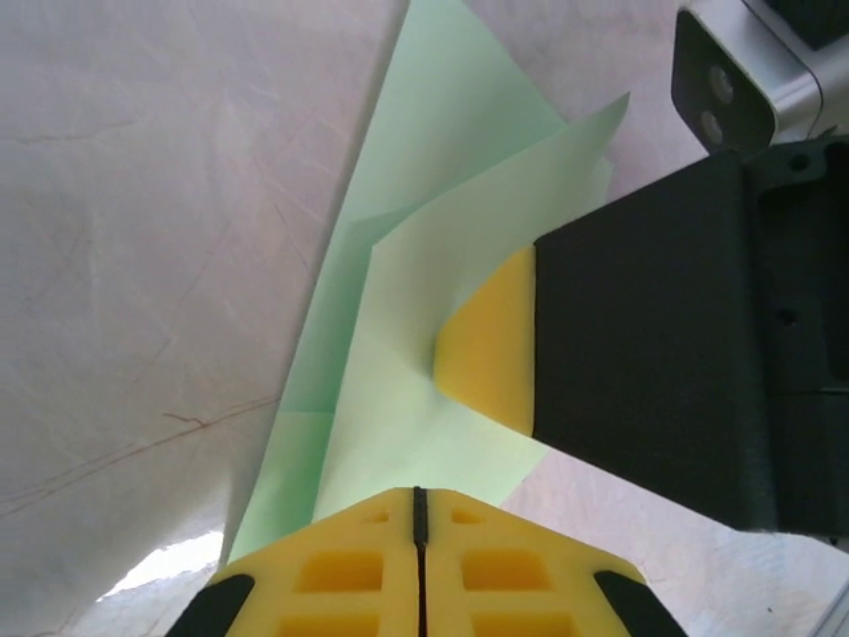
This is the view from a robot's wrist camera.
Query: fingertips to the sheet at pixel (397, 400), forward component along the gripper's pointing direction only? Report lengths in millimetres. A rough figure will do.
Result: ~37 mm
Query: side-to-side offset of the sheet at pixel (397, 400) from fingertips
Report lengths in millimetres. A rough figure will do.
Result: 5 mm left
